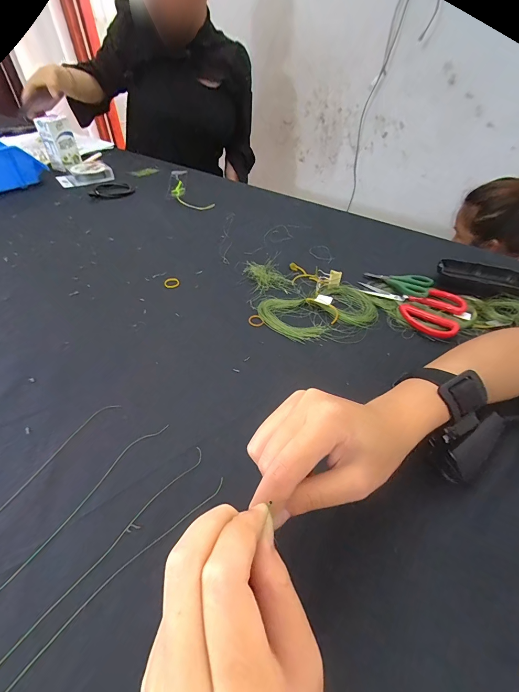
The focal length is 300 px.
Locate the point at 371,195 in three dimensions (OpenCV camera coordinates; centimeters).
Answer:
(43.2, -58.0, 117.0)

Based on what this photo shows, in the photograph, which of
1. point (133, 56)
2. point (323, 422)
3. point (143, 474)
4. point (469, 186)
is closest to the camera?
point (323, 422)

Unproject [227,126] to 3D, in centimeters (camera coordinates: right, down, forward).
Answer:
(-10.8, -73.7, 102.2)

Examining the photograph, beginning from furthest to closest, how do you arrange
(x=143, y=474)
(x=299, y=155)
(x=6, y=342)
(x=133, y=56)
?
(x=299, y=155) → (x=133, y=56) → (x=6, y=342) → (x=143, y=474)

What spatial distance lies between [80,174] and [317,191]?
0.94 m

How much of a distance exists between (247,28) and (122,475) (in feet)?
5.43

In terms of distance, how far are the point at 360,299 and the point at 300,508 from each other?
12.94 inches

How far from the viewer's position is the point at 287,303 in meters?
0.42

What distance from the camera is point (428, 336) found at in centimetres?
37.4

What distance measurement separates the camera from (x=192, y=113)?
3.321 feet

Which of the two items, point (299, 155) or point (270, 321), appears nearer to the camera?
point (270, 321)

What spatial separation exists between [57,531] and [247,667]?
19.9 centimetres

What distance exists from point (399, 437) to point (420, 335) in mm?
219

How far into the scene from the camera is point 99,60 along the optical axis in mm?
933

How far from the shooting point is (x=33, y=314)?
38.7 cm

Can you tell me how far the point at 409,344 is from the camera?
0.36 meters

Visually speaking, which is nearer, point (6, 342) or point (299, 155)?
point (6, 342)

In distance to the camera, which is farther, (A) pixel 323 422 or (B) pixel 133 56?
(B) pixel 133 56

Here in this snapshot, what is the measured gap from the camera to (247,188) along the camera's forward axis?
695 millimetres

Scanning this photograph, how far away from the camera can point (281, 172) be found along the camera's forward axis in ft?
4.49

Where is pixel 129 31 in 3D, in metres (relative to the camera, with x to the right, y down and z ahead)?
(-0.375, -0.910, 0.879)

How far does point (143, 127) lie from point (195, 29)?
1.086ft

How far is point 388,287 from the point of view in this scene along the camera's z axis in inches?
17.45
